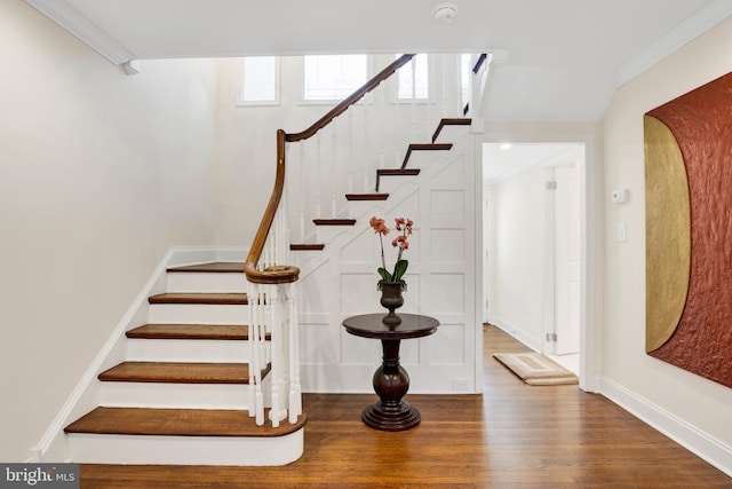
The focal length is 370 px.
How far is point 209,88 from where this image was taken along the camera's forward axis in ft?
12.4

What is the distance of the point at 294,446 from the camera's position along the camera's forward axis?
2020 mm

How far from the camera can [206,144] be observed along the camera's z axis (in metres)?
3.73

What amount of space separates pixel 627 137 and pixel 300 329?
2.86 meters

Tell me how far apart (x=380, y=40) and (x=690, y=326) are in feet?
8.22

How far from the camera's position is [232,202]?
3990 millimetres

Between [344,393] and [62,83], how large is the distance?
8.93ft

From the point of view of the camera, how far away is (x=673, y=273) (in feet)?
7.38

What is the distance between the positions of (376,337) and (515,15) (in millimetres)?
2012

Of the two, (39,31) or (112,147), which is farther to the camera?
(112,147)

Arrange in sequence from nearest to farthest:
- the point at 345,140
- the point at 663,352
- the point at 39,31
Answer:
the point at 39,31
the point at 663,352
the point at 345,140

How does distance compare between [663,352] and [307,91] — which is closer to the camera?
[663,352]

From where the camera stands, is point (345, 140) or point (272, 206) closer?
point (272, 206)

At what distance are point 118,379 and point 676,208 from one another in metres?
3.49

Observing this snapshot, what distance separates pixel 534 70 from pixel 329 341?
2577mm

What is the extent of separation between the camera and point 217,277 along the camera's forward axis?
116 inches

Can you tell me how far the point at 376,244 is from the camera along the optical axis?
3.01m

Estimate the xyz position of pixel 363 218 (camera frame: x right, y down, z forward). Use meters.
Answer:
(-0.02, -0.22, 3.02)

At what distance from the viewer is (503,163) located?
14.4 ft

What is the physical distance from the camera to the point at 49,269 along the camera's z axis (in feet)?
6.24

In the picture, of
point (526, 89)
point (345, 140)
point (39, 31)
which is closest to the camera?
point (39, 31)

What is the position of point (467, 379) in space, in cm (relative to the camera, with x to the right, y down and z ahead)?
(82, 109, 297)

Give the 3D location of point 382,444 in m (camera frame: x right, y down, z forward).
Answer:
(0.10, 1.19, 2.20)
